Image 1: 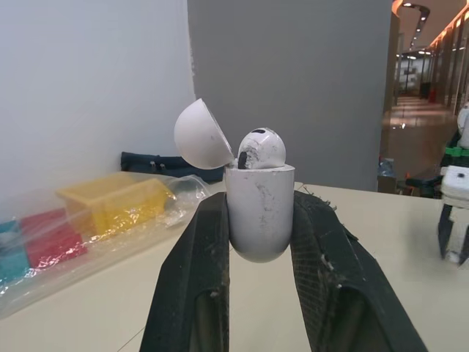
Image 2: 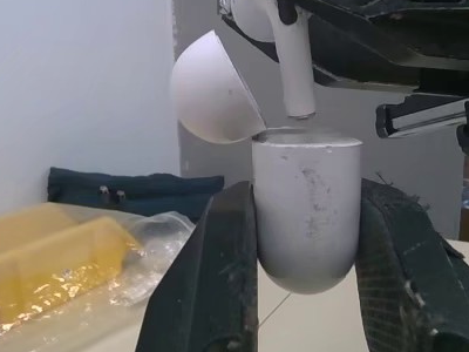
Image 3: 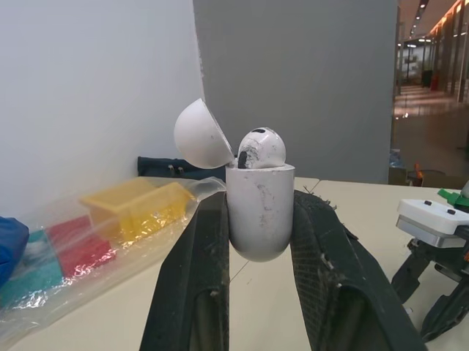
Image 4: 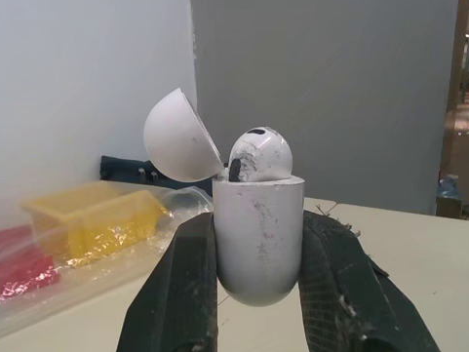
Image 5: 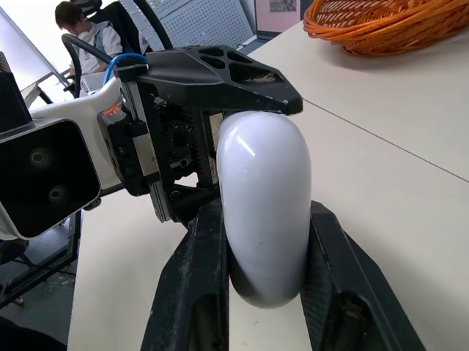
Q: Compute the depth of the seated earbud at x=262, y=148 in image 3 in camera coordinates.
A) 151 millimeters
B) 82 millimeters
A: B
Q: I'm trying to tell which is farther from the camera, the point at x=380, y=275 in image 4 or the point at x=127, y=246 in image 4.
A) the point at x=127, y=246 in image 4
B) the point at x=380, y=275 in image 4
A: A
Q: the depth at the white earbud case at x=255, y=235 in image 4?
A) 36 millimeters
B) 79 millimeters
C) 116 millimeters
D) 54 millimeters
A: B
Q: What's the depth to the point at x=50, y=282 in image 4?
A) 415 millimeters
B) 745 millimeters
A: A
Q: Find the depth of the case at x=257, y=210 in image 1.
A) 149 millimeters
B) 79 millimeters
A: B
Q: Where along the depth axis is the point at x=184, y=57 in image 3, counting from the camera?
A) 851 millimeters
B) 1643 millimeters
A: A
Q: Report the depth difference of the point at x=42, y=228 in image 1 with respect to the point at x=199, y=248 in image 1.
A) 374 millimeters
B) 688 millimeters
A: A
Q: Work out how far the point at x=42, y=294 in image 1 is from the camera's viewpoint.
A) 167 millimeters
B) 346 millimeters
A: B
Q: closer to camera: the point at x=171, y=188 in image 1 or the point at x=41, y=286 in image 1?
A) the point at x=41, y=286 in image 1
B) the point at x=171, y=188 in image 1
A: A
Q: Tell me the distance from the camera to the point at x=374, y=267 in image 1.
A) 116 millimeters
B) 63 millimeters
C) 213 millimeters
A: B
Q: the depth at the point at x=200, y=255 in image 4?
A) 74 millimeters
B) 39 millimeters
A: A
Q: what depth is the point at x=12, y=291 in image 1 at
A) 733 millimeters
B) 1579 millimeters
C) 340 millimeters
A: C
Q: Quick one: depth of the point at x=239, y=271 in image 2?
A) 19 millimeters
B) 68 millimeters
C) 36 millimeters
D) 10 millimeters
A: B
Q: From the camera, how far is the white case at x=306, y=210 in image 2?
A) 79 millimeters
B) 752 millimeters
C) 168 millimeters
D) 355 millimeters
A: A
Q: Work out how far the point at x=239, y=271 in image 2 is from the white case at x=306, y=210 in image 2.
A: 18 millimeters
